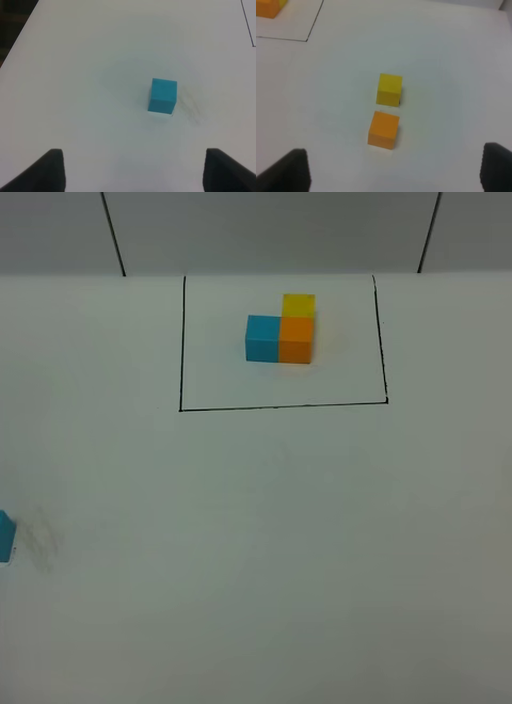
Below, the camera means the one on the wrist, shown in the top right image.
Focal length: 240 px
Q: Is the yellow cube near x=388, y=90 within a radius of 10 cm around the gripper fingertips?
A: no
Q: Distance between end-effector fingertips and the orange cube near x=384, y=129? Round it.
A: 25 cm
